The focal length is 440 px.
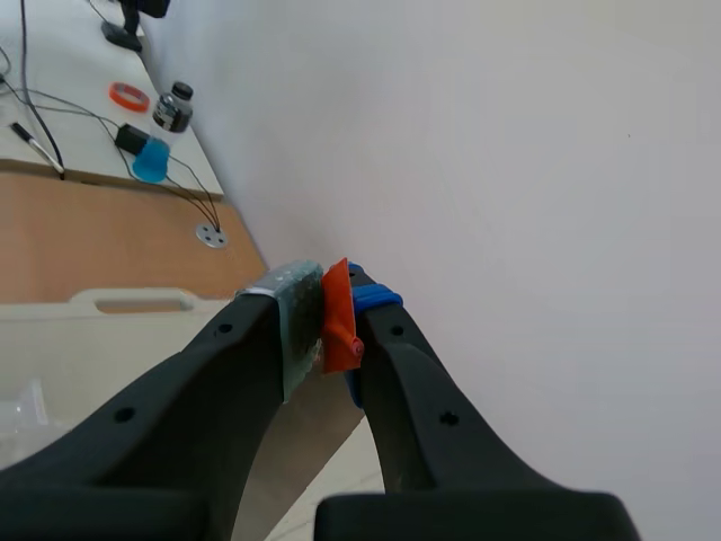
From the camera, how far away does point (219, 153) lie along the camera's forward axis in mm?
1099

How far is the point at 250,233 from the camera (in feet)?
3.338

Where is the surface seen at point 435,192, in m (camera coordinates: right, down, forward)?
(0.106, -0.118, 0.691)

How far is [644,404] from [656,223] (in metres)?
0.210

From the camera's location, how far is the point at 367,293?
0.353 feet

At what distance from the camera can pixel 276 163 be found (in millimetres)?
948

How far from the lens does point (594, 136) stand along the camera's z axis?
21.29 inches

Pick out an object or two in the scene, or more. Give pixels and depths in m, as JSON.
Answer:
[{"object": "handle", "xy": [336, 317], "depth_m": 0.111}]

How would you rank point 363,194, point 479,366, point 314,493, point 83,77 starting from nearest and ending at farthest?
1. point 314,493
2. point 479,366
3. point 363,194
4. point 83,77

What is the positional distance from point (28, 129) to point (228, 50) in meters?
0.465

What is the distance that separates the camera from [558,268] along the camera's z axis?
0.571 m

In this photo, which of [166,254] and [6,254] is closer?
[6,254]

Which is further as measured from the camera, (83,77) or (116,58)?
(116,58)

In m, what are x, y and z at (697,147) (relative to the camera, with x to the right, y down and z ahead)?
(0.360, -0.132, 0.474)

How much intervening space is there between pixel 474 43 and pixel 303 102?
1.241 feet

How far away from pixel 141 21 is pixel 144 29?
0.038 m

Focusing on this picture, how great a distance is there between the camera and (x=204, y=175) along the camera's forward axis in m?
1.056

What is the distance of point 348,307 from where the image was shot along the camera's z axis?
106mm
